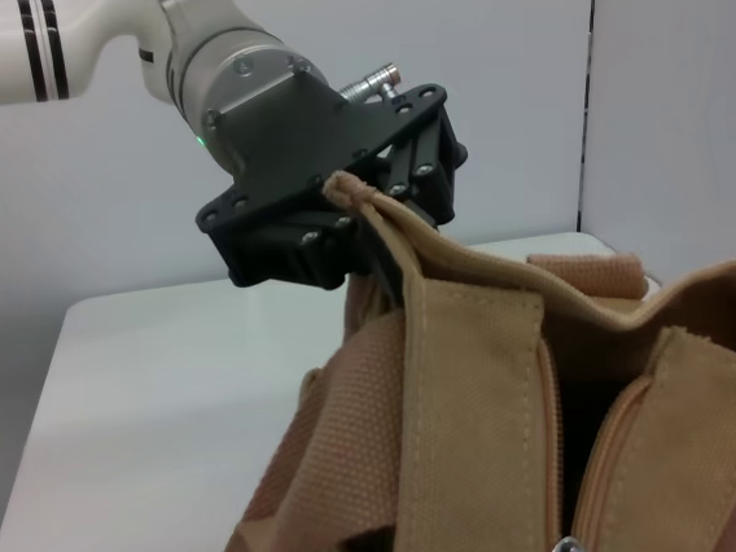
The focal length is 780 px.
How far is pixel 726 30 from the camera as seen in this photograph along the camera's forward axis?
684mm

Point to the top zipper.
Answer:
[596, 459]

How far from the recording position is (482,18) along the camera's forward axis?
33.21 inches

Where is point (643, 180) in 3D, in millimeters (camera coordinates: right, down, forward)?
(289, -100, 829)

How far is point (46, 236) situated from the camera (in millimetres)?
822

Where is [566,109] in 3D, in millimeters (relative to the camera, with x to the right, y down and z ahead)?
(229, -192, 905)

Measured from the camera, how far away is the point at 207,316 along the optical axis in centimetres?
79.5

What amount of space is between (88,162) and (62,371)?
22.1 cm

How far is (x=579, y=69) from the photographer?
887 millimetres

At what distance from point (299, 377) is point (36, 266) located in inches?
13.40

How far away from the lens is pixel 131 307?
82.0 centimetres

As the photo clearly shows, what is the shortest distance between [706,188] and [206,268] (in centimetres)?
52.1

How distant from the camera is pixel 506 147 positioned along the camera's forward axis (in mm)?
911

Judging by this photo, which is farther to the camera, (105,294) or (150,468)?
(105,294)

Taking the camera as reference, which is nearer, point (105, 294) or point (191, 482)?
point (191, 482)

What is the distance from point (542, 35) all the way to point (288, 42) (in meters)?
0.280

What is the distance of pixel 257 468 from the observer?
1.875 feet

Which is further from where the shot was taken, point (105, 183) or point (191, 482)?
point (105, 183)
